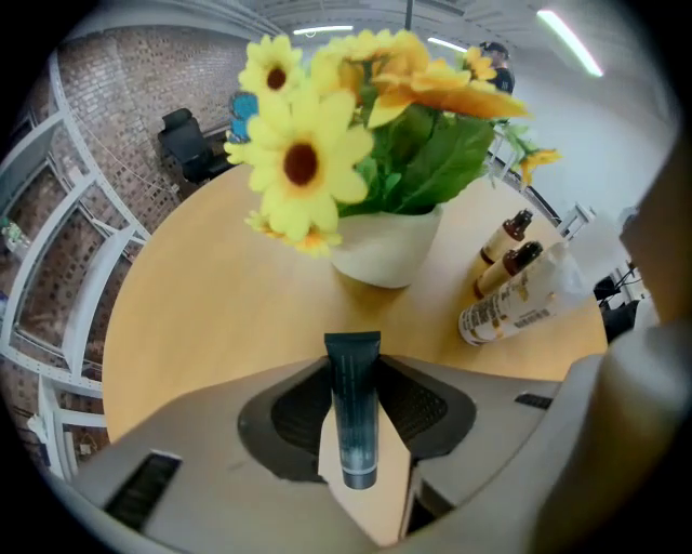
If I'm looking through this camera, how far away is the spot at pixel column 295, row 261 (cm)? A rough figure will do. ~18 centimetres
From where the camera stands, is the spot at pixel column 385, row 212 or the spot at pixel column 362, row 305 closer? the spot at pixel column 385, row 212
camera to the spot at pixel column 449, row 232 distance pls
In cm, please. A rough figure will do. ~21 centimetres
Say which is more distant from the camera: the spot at pixel column 497, row 209 or the spot at pixel column 414, row 341. the spot at pixel column 497, row 209
What's the depth to the flower pot located at column 386, row 251 (cm)? A rough figure will do. ~12 centimetres
Can you measure the spot at pixel column 220, row 292 to the flower pot located at column 386, row 251 (cm)? A rough figure will do. ~18 centimetres
From where this photo was taken, how far away is the spot at pixel column 220, row 292 (cm)? A rough figure will do. ~16 centimetres
Please give distance of the spot at pixel column 295, row 261 from the spot at pixel column 449, row 232. In cm, please. A rough figure will do. ~21 centimetres
